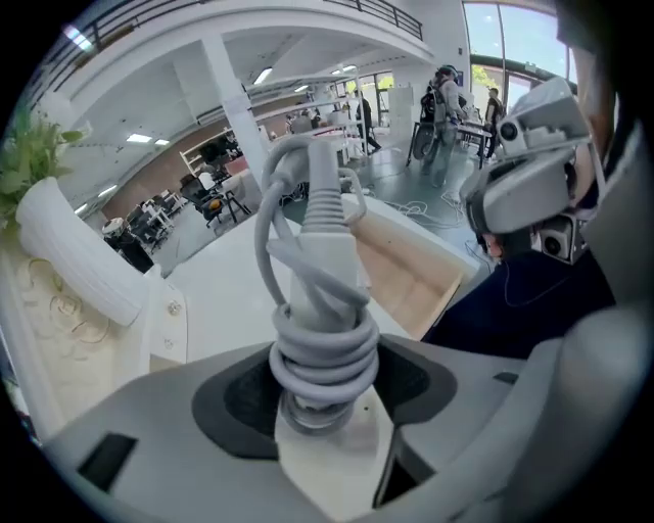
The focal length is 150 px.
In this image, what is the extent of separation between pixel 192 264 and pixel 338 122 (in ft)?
9.22

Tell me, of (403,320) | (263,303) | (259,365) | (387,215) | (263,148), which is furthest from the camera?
(263,148)

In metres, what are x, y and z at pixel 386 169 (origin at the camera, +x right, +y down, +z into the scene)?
(1.122, -1.614, 2.442)

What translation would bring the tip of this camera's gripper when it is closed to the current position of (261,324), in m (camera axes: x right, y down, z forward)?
(-0.099, 0.042, 0.093)

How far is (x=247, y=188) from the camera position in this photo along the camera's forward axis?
2.08m

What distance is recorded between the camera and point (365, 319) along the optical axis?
83 mm

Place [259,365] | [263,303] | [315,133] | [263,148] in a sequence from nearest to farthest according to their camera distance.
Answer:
[259,365], [263,303], [263,148], [315,133]

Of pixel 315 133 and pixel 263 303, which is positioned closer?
pixel 263 303

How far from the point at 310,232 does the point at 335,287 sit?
0.03 meters

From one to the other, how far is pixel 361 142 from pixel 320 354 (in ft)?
11.86

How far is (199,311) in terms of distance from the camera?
23.4 centimetres

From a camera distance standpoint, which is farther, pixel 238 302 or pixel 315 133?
pixel 315 133

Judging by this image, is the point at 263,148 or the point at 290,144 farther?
the point at 263,148

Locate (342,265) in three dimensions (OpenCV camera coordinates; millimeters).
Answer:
(9, 3, 77)

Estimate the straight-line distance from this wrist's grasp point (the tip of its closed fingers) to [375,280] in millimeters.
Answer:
270

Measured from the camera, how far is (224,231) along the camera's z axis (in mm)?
2400

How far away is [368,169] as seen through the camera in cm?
250.5

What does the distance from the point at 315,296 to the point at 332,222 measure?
39 mm

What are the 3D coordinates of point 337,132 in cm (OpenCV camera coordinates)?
(28.6, -274.1, 278.8)

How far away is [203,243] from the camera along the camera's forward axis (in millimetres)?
2369

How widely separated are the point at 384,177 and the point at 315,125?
144.6 cm

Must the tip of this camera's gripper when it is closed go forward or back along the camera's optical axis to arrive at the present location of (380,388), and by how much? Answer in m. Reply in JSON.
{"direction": "back", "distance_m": 0.025}

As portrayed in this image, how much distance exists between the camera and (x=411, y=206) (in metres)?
1.70

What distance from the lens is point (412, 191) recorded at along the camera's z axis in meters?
1.90

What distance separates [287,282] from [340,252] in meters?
0.18

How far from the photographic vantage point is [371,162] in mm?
2686

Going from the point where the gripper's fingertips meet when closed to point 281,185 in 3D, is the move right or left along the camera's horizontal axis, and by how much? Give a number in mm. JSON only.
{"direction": "left", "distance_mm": 32}
